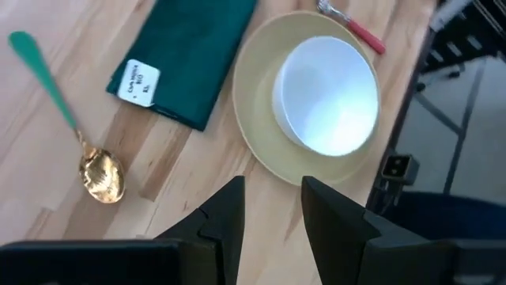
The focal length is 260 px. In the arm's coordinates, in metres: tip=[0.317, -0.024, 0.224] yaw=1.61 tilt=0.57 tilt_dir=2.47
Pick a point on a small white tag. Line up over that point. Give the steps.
Small white tag: pixel (139, 80)
Spot straight below the gripper: (193, 172)
Offset right in the image ~ -0.066 m
Offset up in the image ~ 0.109 m
Image right, in the arm's axes = (cos(yaw), sin(yaw)) = (cos(1.61), sin(1.61)) = (-0.039, 0.999)
Image up, in the arm's axes = (-sin(yaw), cos(yaw)) = (-0.999, -0.039)
Move = offset right * image right + offset up * image up = -0.066 * (-0.039, 0.999) + 0.109 * (-0.999, -0.039) = (-0.106, -0.070) m
Goal = tip + move = (0.317, -0.024) + (-0.106, -0.070) = (0.211, -0.094) m
Length of the move = sqrt((-0.106)**2 + (-0.070)**2) = 0.127 m
Lined up to begin with (within 0.02 m)? 0.127 >= 0.02, so no
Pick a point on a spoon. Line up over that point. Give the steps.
Spoon: pixel (100, 169)
Spot straight below the gripper: (193, 172)
Offset right in the image ~ -0.102 m
Offset up in the image ~ 0.005 m
Image right, in the arm's axes = (cos(yaw), sin(yaw)) = (cos(1.61), sin(1.61)) = (-0.039, 0.999)
Image up, in the arm's axes = (-sin(yaw), cos(yaw)) = (-0.999, -0.039)
Move = offset right * image right + offset up * image up = -0.102 * (-0.039, 0.999) + 0.005 * (-0.999, -0.039) = (-0.001, -0.102) m
Goal = tip + move = (0.317, -0.024) + (-0.001, -0.102) = (0.316, -0.126) m
Length of the move = sqrt((-0.001)**2 + (-0.102)**2) = 0.102 m
Lined up to begin with (within 0.02 m)? 0.102 >= 0.02, so no
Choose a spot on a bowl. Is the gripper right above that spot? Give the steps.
Bowl: pixel (326, 102)
Spot straight below the gripper: (193, 172)
Offset right in the image ~ 0.202 m
Offset up in the image ~ 0.106 m
Image right, in the arm's axes = (cos(yaw), sin(yaw)) = (cos(1.61), sin(1.61)) = (-0.039, 0.999)
Image up, in the arm's axes = (-sin(yaw), cos(yaw)) = (-0.999, -0.039)
Move = offset right * image right + offset up * image up = 0.202 * (-0.039, 0.999) + 0.106 * (-0.999, -0.039) = (-0.114, 0.198) m
Goal = tip + move = (0.317, -0.024) + (-0.114, 0.198) = (0.203, 0.174) m
Length of the move = sqrt((-0.114)**2 + 0.198**2) = 0.228 m
Lined up (within 0.02 m)? 0.228 >= 0.02, so no
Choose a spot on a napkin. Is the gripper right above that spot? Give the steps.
Napkin: pixel (171, 71)
Spot straight below the gripper: (193, 172)
Offset right in the image ~ -0.031 m
Offset up in the image ~ 0.125 m
Image right, in the arm's axes = (cos(yaw), sin(yaw)) = (cos(1.61), sin(1.61)) = (-0.039, 0.999)
Image up, in the arm's axes = (-sin(yaw), cos(yaw)) = (-0.999, -0.039)
Move = offset right * image right + offset up * image up = -0.031 * (-0.039, 0.999) + 0.125 * (-0.999, -0.039) = (-0.124, -0.036) m
Goal = tip + move = (0.317, -0.024) + (-0.124, -0.036) = (0.193, -0.060) m
Length of the move = sqrt((-0.124)**2 + (-0.036)**2) = 0.129 m
Lined up (within 0.02 m)? 0.129 >= 0.02, so no
